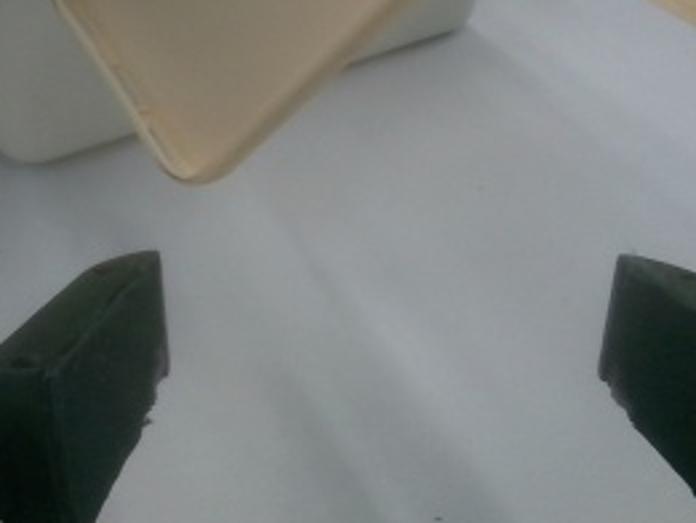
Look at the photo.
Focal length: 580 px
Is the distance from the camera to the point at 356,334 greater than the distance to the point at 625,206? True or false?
false

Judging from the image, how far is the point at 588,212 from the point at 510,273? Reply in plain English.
Roughly 52 millimeters.

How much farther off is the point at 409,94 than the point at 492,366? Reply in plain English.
89 millimeters, approximately.

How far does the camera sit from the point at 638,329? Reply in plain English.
Roughly 88 millimeters from the viewpoint.

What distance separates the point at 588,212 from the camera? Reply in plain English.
About 254 millimeters from the camera.

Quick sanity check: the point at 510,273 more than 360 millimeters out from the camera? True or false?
false

